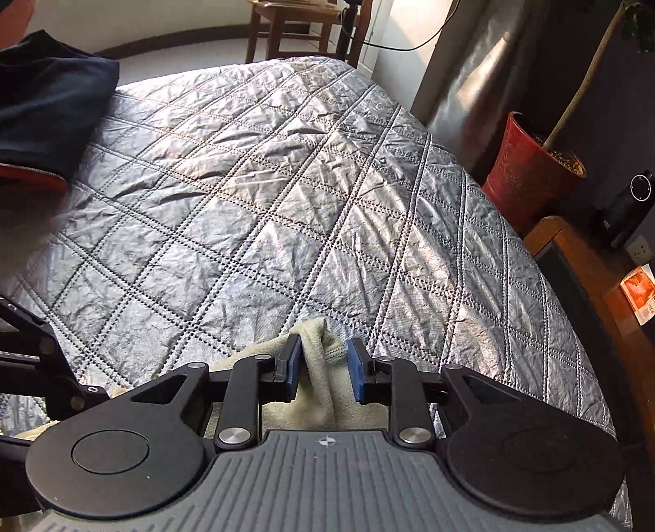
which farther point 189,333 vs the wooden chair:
the wooden chair
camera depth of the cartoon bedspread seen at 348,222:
not in view
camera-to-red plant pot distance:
53.7 cm
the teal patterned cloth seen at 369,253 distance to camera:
can't see any teal patterned cloth
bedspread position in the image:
266,184
